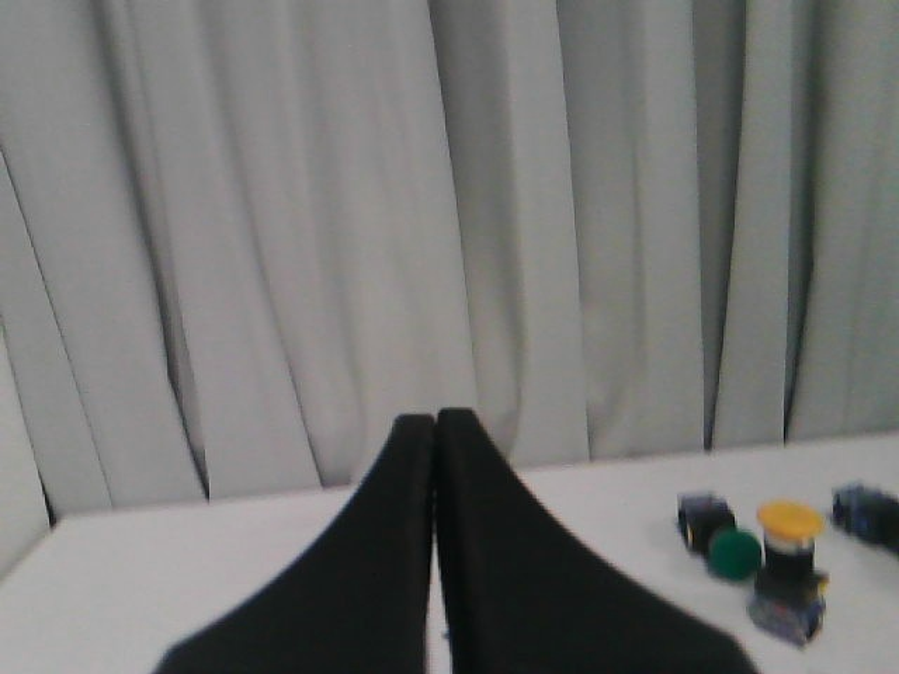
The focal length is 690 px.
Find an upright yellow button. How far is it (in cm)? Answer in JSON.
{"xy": [790, 524], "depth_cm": 43.1}
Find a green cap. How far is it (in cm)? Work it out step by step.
Pixel: (733, 555)
Edges: (728, 580), (741, 529)
Span in the image = sqrt((741 - 728)^2 + (580 - 529)^2) = 53 px
Real span ≈ 3.7 cm
Distance from the camera = focal length * real span / span in the image = 690 * 3.7 / 53 = 48.2 cm
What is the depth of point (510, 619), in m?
0.06
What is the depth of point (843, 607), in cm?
46.5
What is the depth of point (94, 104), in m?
0.59
